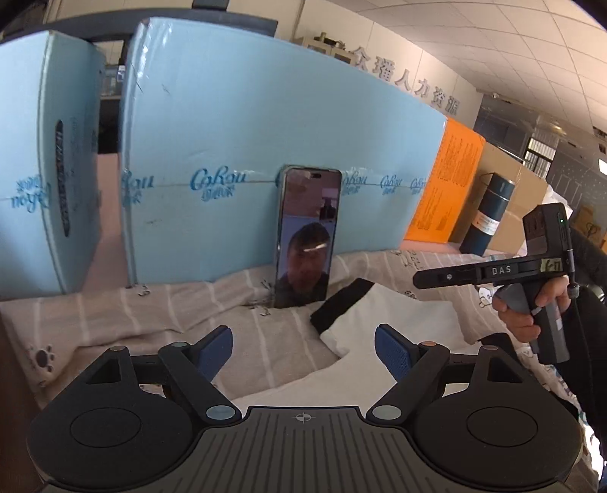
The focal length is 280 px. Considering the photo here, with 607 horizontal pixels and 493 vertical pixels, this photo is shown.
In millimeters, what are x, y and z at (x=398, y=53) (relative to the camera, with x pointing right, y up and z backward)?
(1576, 3516, -3646)

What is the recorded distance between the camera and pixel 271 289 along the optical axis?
319 mm

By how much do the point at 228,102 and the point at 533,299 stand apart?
0.359 metres

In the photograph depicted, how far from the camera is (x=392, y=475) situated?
0.039m

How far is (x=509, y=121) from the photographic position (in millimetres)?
4660

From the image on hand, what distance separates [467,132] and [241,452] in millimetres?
664

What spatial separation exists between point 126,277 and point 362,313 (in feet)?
0.951

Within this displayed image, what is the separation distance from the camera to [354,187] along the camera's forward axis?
14.09 inches

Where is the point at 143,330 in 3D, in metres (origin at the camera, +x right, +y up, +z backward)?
(-0.139, -0.060, -0.212)

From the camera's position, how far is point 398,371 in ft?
0.375

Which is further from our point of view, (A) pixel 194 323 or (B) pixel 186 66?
(A) pixel 194 323

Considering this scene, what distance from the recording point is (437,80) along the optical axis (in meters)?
4.217

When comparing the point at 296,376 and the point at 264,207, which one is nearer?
the point at 296,376

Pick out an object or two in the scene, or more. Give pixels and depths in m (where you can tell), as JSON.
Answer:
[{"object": "dark blue flask", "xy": [489, 216], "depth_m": 0.572}, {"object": "orange sheet", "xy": [451, 182], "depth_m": 0.562}, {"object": "white garment", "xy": [390, 322]}, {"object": "phone", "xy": [305, 235], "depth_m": 0.308}, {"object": "striped bedsheet", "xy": [159, 314], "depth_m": 0.236}, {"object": "black cuff", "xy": [337, 305], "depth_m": 0.313}]

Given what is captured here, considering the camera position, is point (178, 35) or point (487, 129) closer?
point (178, 35)

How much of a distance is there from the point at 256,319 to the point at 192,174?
0.153m

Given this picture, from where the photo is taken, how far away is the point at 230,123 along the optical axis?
21.7 cm

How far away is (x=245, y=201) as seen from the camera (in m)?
0.273
